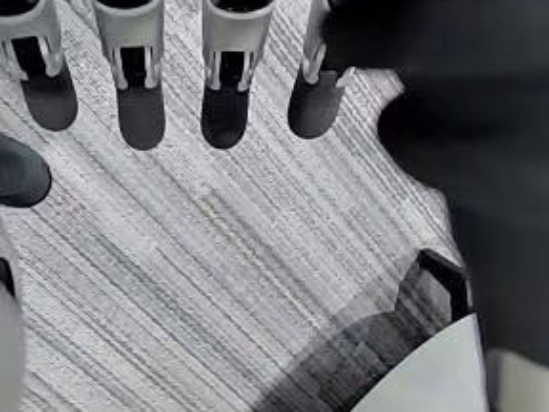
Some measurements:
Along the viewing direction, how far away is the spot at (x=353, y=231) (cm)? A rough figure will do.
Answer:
approximately 71 cm
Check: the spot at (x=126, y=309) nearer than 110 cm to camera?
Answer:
yes
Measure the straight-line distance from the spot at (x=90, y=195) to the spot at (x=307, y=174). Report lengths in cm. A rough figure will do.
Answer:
approximately 24 cm
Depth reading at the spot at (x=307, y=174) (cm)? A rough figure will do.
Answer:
approximately 67 cm
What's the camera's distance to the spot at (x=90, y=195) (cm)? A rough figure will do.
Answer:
approximately 56 cm
